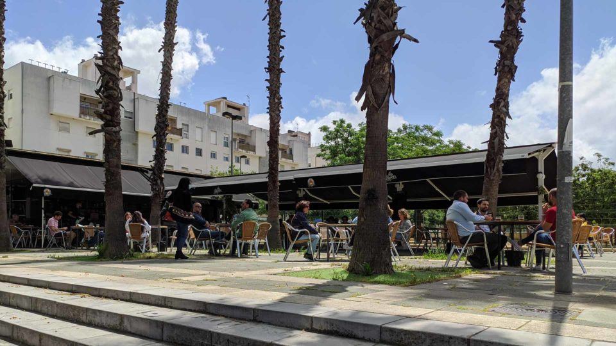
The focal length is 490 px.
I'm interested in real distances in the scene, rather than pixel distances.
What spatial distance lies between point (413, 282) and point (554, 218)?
293 centimetres

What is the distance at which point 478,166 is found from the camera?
35.7 feet

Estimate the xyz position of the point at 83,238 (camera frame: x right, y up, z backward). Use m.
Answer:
(-7.93, -2.32, -17.33)

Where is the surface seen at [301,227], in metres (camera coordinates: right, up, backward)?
(-0.14, -1.10, -10.02)

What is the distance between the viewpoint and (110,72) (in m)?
10.5

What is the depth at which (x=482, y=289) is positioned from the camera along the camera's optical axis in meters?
5.57

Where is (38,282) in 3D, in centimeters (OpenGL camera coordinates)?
(-357, -146, -651)

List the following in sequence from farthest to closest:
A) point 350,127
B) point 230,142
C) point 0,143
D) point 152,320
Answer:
point 230,142 > point 350,127 > point 0,143 > point 152,320

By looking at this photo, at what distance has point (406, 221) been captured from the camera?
1200cm

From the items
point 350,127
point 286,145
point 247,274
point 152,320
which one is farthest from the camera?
point 286,145

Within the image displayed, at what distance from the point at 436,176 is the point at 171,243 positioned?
387 inches

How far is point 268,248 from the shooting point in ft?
39.5

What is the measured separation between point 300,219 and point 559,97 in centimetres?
589

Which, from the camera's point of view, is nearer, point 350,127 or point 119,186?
point 119,186

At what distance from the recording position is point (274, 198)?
1444 centimetres

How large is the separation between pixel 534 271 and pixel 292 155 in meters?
60.3

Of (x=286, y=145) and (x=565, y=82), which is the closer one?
(x=565, y=82)

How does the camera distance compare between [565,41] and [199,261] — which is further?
[199,261]

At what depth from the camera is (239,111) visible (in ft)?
224

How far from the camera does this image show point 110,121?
1048 cm

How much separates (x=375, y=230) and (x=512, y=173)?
546 cm

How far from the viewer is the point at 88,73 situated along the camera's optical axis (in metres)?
48.2

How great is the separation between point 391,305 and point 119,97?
331 inches
